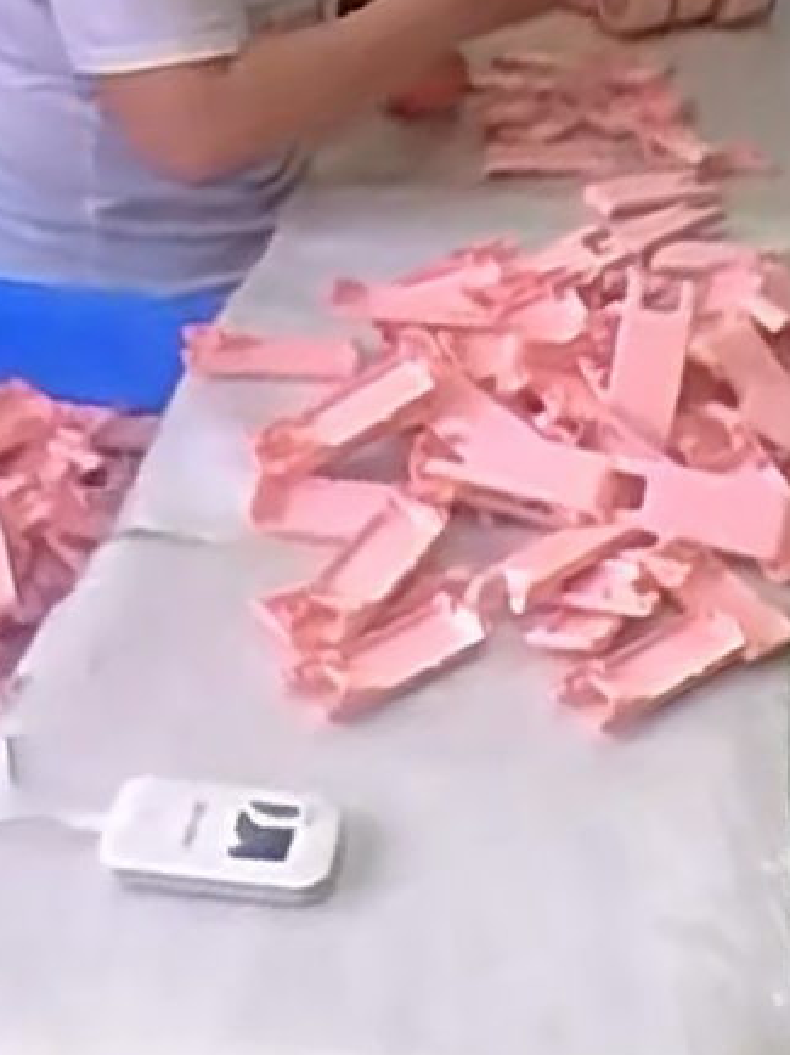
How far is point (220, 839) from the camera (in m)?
0.81
